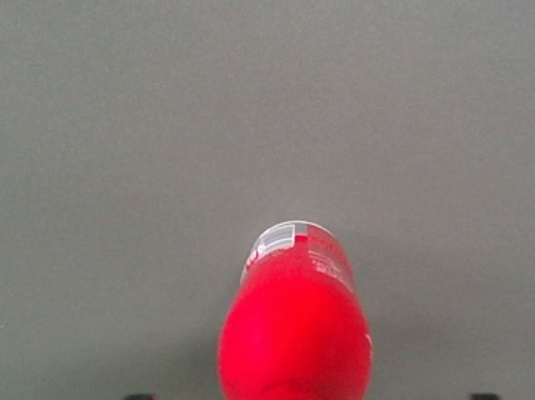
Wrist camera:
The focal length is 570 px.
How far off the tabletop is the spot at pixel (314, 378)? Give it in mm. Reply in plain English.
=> Relative to the tabletop, the height of the spot at pixel (314, 378) is 136 millimetres.
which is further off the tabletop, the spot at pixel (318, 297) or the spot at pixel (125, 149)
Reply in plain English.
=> Of the spot at pixel (318, 297) and the spot at pixel (125, 149), the spot at pixel (318, 297) is higher.
